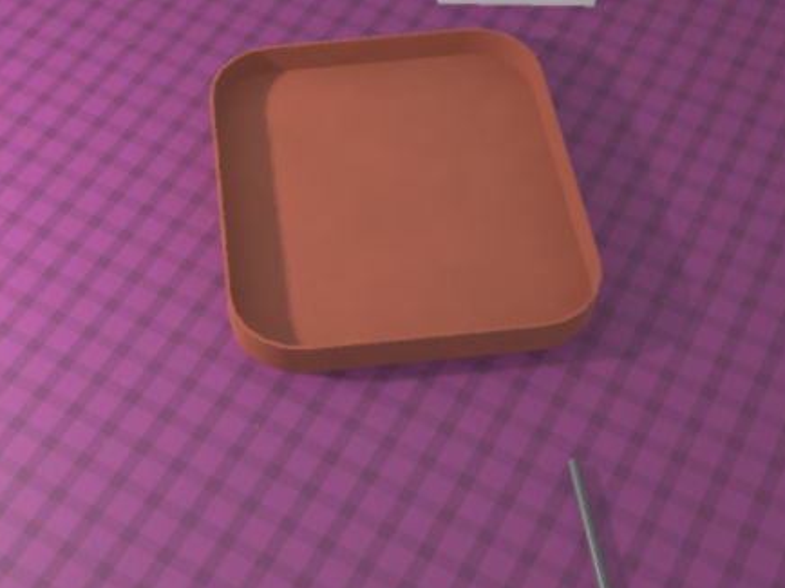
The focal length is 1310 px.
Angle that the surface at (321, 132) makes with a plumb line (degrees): 90
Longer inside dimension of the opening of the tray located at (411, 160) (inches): 9.5
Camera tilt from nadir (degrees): 35
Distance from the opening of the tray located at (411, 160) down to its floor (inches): 0.9
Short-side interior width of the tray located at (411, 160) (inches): 8.5
